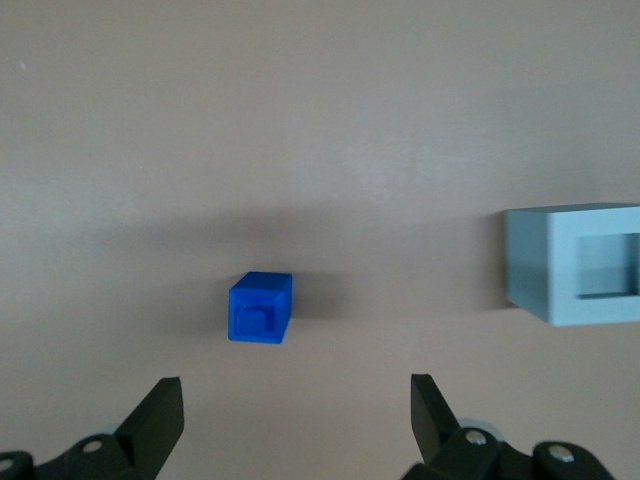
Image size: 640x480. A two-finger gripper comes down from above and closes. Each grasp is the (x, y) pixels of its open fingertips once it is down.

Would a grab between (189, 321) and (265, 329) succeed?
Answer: No

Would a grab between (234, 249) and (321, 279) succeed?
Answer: No

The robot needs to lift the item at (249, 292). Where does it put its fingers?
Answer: [[223, 306], [297, 309]]

